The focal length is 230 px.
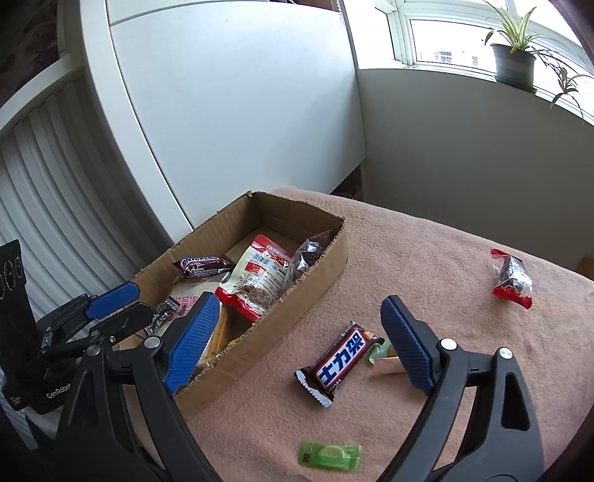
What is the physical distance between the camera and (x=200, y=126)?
11.26 inches

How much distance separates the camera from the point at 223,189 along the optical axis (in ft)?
1.166

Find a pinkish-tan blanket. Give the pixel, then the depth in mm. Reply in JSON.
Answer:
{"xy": [427, 260], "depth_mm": 235}

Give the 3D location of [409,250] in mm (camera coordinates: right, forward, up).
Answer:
(134, 252, -19)

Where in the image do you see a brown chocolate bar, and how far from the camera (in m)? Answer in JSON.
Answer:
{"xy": [340, 363], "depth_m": 0.161}

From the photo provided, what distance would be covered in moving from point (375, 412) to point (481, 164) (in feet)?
2.208

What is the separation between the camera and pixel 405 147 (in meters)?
0.618

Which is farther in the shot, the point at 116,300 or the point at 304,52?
the point at 304,52

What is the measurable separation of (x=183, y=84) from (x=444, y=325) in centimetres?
42.6

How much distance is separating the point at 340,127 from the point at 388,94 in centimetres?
19.5

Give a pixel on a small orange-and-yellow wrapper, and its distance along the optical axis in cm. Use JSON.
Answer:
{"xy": [386, 362], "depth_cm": 15.3}

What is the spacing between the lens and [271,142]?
404 mm

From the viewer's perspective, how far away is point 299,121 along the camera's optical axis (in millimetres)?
444

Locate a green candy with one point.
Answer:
(330, 455)

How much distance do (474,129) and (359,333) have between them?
0.624 metres

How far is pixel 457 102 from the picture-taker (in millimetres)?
424

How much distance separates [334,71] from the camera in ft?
1.566

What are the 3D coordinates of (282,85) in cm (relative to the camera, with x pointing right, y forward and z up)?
(-3.0, 37.7, 28.9)

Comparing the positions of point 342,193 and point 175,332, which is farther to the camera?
point 342,193

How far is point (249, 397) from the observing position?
164mm

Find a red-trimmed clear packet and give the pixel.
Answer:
[512,278]

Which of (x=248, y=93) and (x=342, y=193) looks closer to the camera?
(x=248, y=93)
